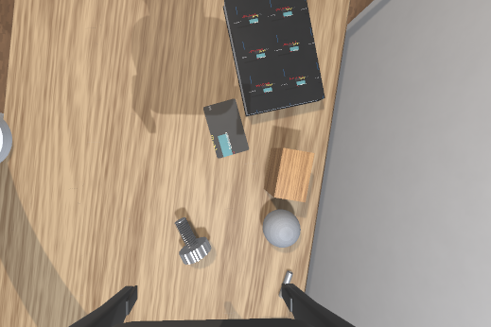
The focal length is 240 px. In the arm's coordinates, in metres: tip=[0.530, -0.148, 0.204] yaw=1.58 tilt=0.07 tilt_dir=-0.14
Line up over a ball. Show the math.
Ball: at (281, 228)
Going straight down, the gripper lands at: (212, 206)
Gap right in the picture ~ 0.099 m
Gap up in the picture ~ -0.019 m
Picture right, in the arm's axes = (cos(yaw), sin(yaw)) = (cos(1.58), sin(1.58)) = (-0.009, 1.000)
Picture up, in the arm's axes = (-sin(yaw), cos(yaw)) = (-1.000, -0.009)
Move = gap right * picture right + gap up * picture up = 0.099 * (-0.009, 1.000) + (-0.019) * (-1.000, -0.009) = (0.018, 0.099) m
Goal = tip + move = (0.530, -0.148) + (0.018, 0.099) = (0.548, -0.049) m
Distance to move = sqrt(0.018**2 + 0.099**2) = 0.101 m
Lined up to begin with (within 0.02 m)? 0.101 >= 0.02, so no
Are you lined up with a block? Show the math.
Block: at (289, 174)
Going straight down, the gripper lands at: (212, 206)
Gap right in the picture ~ 0.104 m
Gap up in the picture ~ 0.060 m
Picture right, in the arm's axes = (cos(yaw), sin(yaw)) = (cos(1.58), sin(1.58)) = (-0.009, 1.000)
Picture up, in the arm's axes = (-sin(yaw), cos(yaw)) = (-1.000, -0.009)
Move = gap right * picture right + gap up * picture up = 0.104 * (-0.009, 1.000) + 0.060 * (-1.000, -0.009) = (-0.061, 0.103) m
Goal = tip + move = (0.530, -0.148) + (-0.061, 0.103) = (0.469, -0.045) m
Distance to move = sqrt((-0.061)**2 + 0.103**2) = 0.120 m
Lined up (within 0.02 m)? 0.120 >= 0.02, so no
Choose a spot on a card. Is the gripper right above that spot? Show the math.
Card: at (226, 128)
Going straight down, the gripper lands at: (212, 206)
Gap right in the picture ~ 0.022 m
Gap up in the picture ~ 0.128 m
Picture right, in the arm's axes = (cos(yaw), sin(yaw)) = (cos(1.58), sin(1.58)) = (-0.009, 1.000)
Picture up, in the arm's axes = (-sin(yaw), cos(yaw)) = (-1.000, -0.009)
Move = gap right * picture right + gap up * picture up = 0.022 * (-0.009, 1.000) + 0.128 * (-1.000, -0.009) = (-0.128, 0.021) m
Goal = tip + move = (0.530, -0.148) + (-0.128, 0.021) = (0.402, -0.127) m
Distance to move = sqrt((-0.128)**2 + 0.021**2) = 0.130 m
Lined up (within 0.02 m)? 0.130 >= 0.02, so no
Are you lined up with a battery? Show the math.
Battery: at (286, 280)
Going straight down, the gripper lands at: (212, 206)
Gap right in the picture ~ 0.121 m
Gap up in the picture ~ -0.121 m
Picture right, in the arm's axes = (cos(yaw), sin(yaw)) = (cos(1.58), sin(1.58)) = (-0.009, 1.000)
Picture up, in the arm's axes = (-sin(yaw), cos(yaw)) = (-1.000, -0.009)
Move = gap right * picture right + gap up * picture up = 0.121 * (-0.009, 1.000) + (-0.121) * (-1.000, -0.009) = (0.120, 0.122) m
Goal = tip + move = (0.530, -0.148) + (0.120, 0.122) = (0.650, -0.026) m
Distance to move = sqrt(0.120**2 + 0.122**2) = 0.171 m
Lined up (within 0.02 m)? 0.171 >= 0.02, so no
